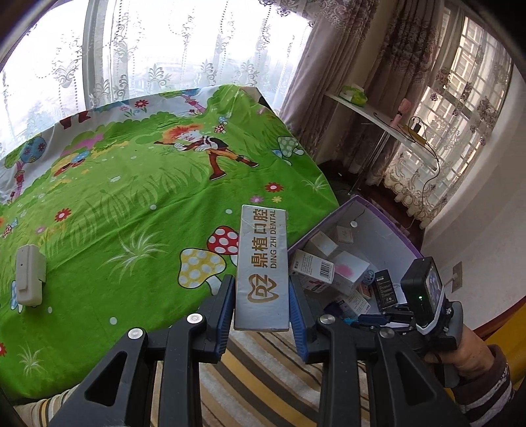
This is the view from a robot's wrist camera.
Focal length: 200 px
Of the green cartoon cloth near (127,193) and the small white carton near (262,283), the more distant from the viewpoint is the green cartoon cloth.
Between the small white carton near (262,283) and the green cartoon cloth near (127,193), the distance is 303 mm.
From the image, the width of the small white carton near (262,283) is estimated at 29 mm.
